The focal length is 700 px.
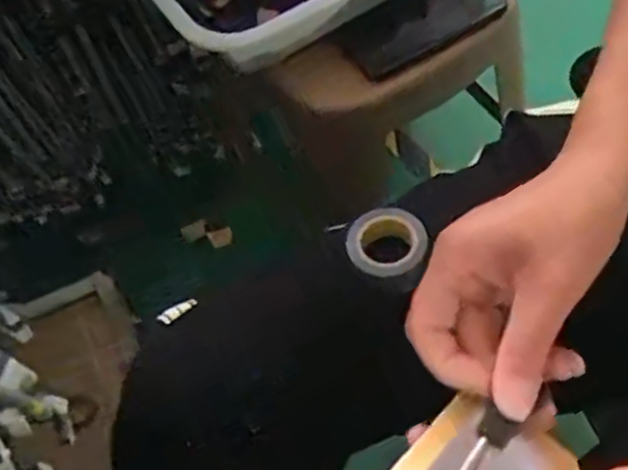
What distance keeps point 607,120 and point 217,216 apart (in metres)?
0.907

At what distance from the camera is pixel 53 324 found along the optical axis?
3.376ft

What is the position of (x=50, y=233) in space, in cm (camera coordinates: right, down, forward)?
(-36.2, -0.2, 104.3)

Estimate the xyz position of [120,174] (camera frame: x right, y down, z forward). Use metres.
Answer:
(-0.269, -0.086, 1.044)

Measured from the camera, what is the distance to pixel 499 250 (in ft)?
0.958

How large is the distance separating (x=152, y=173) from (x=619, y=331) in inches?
32.35

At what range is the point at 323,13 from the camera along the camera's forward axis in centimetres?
63.8

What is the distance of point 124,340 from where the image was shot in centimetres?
105.0

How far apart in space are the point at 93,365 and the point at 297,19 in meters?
0.596

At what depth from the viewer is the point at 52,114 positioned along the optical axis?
39.05 inches

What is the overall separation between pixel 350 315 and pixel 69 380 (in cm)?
37.9

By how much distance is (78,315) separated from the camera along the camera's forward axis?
1.059 m

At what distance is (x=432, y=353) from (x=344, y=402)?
58.1cm

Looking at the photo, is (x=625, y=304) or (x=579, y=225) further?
(x=625, y=304)

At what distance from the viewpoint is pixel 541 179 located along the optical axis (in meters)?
0.308

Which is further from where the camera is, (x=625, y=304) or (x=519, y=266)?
(x=625, y=304)

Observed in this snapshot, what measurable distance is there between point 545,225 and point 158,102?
0.648m

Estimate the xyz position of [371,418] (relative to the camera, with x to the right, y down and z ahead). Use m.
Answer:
(0.074, 0.227, 0.858)

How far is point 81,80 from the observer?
38.52 inches

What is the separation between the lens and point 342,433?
2.803ft
